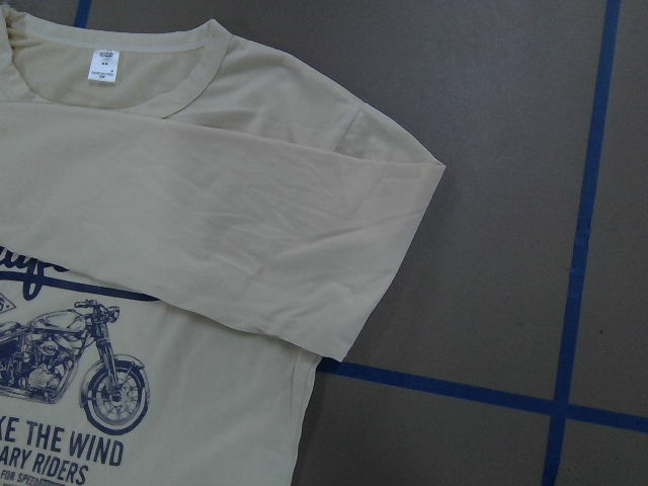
> depth from camera for pixel (465, 82)
Roughly is fine. Spell it out.
Thirty-five centimetres.
> Find the depth of pixel (177, 101). Roughly is fine. Spell it out.
Thirty-five centimetres.
> camera to pixel (174, 198) distance pls
Roughly is fine. Spell it out.
Thirty-four centimetres.
> Give me the depth of pixel (528, 237). Roughly is fine. Spell it out.
Thirty-three centimetres.
> What's the range from the camera to pixel (354, 85)? Roughly is fine. Spell it out.
Thirty-five centimetres.
> Let me know the depth of pixel (285, 232). Roughly is fine. Spell it out.
Thirty-four centimetres.
> distance from camera to pixel (8, 258)? Roughly is fine. Spell it out.
Thirty-five centimetres.
